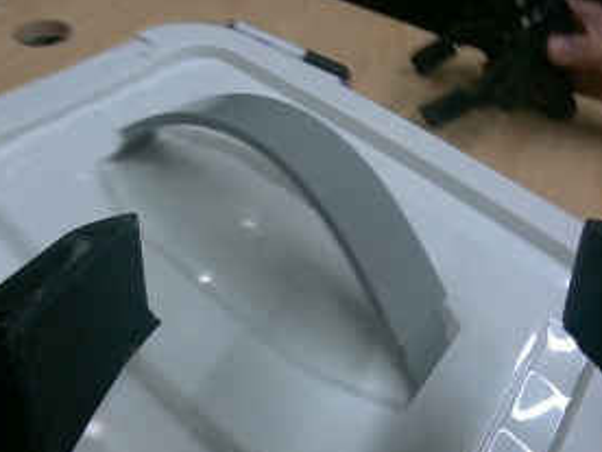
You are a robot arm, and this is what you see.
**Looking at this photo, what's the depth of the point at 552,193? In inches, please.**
About 14.7in.

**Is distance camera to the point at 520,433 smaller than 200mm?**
no

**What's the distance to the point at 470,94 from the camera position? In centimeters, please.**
It's 37.6cm away.

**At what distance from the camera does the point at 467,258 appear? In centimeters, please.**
Somewhere near 30.7cm.

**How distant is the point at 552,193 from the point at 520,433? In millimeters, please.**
They're about 210mm apart.

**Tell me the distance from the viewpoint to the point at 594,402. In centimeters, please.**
Close to 24.5cm.

